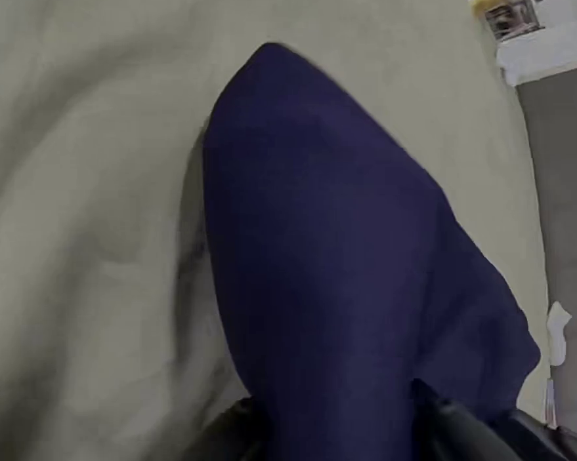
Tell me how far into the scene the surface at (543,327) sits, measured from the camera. The depth of the surface at (543,327) is 0.565 meters.
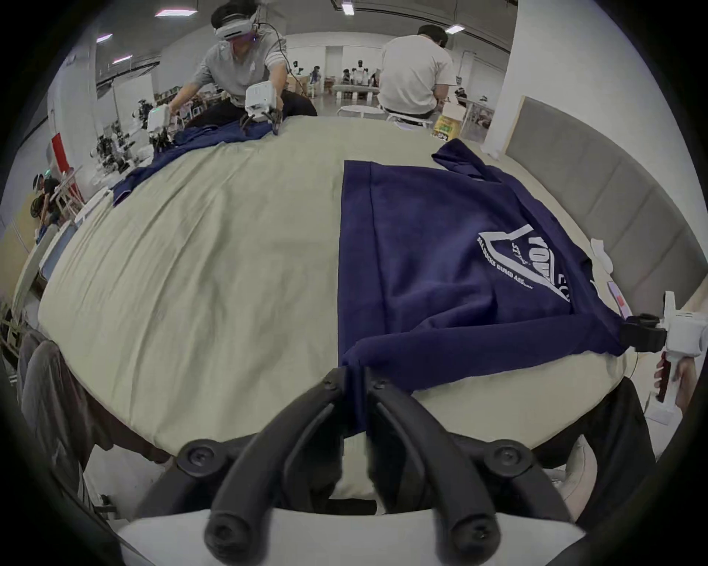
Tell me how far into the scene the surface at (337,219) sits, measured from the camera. The depth of the surface at (337,219) is 0.287 meters.
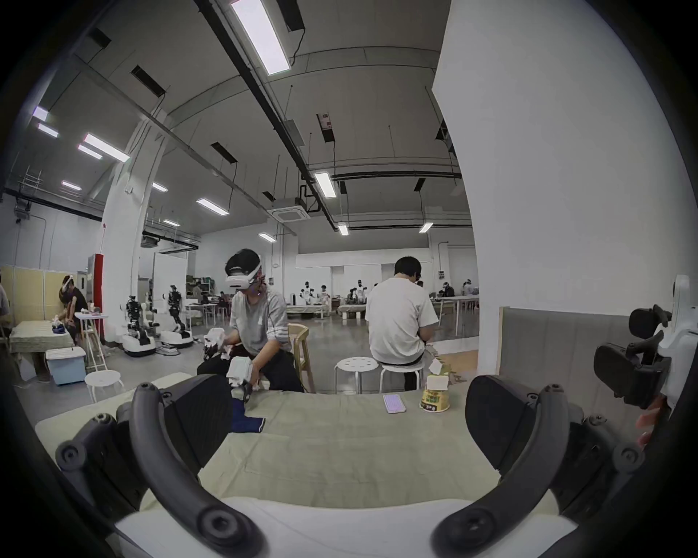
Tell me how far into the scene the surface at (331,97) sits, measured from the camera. The depth of the surface at (331,97) is 3.522 meters.
